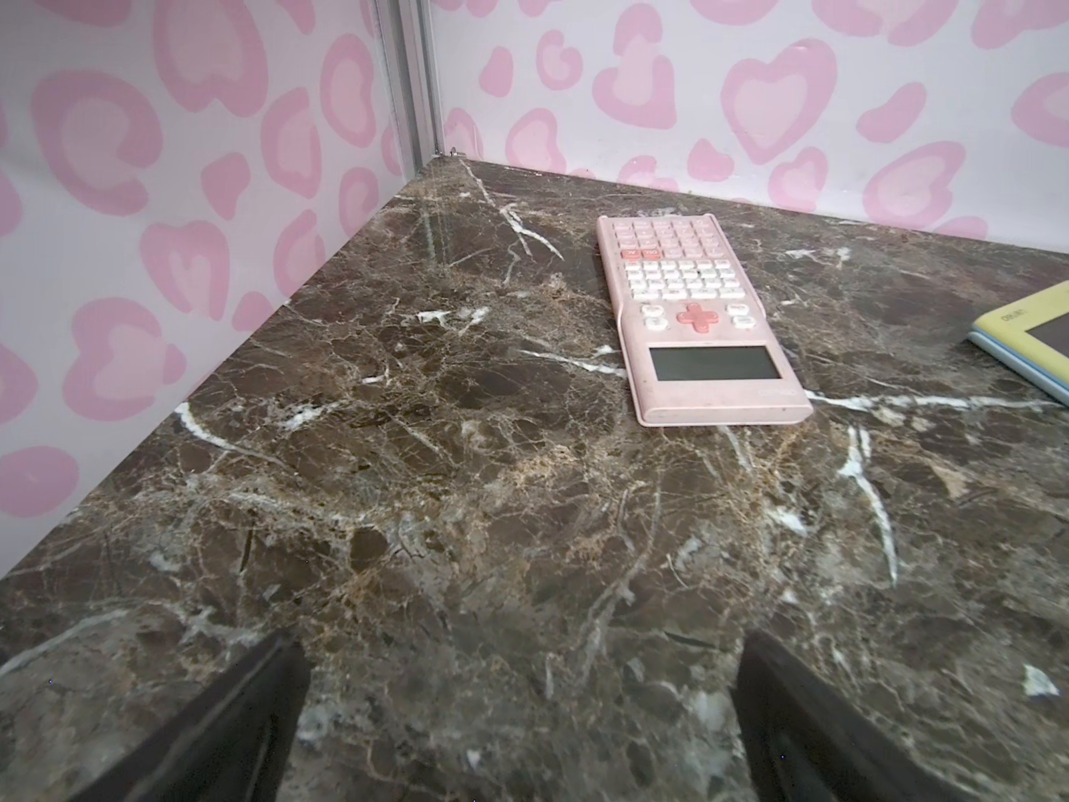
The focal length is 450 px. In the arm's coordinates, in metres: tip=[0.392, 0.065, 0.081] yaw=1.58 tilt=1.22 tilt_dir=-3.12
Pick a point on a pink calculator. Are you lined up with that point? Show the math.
Pink calculator: pixel (706, 363)
Spot straight below the gripper: (523, 720)
Gap right in the picture ≈ 0.092 m
Gap up in the picture ≈ 0.135 m
Picture right, in the arm's axes = (cos(yaw), sin(yaw)) = (cos(1.58), sin(1.58)) = (-0.009, 1.000)
Picture up, in the arm's axes = (-sin(yaw), cos(yaw)) = (-1.000, -0.009)
Move = gap right · picture right + gap up · picture up = 0.092 · (-0.009, 1.000) + 0.135 · (-1.000, -0.009) = (-0.136, 0.091) m
Target = tip + move = (0.392, 0.065) + (-0.136, 0.091) = (0.256, 0.156) m
Distance to move = √((-0.136)² + 0.091²) = 0.164 m
Lined up (within 0.02 m)? 0.164 ≥ 0.02, so no
